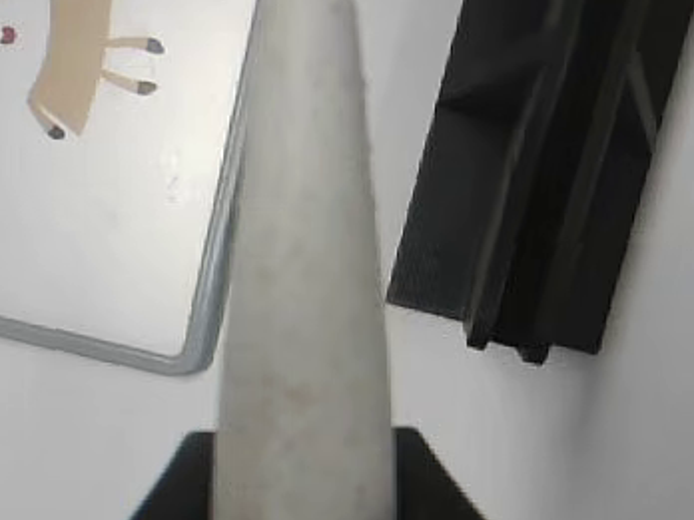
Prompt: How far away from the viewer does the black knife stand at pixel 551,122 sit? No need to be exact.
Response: 0.28 m.

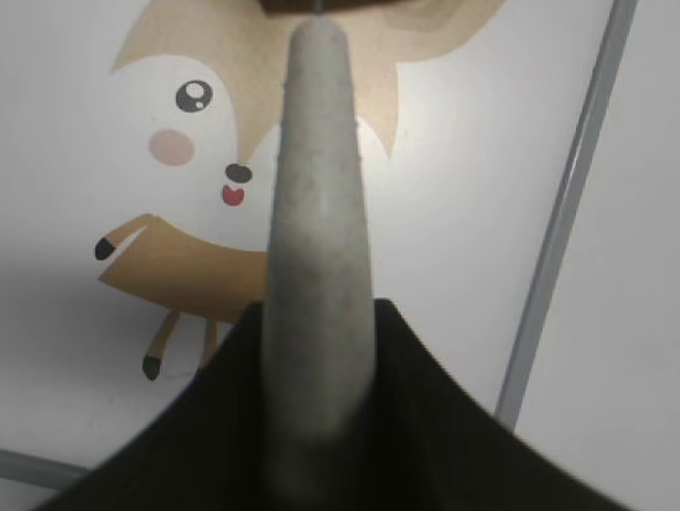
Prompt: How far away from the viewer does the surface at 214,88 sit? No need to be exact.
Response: 0.19 m.

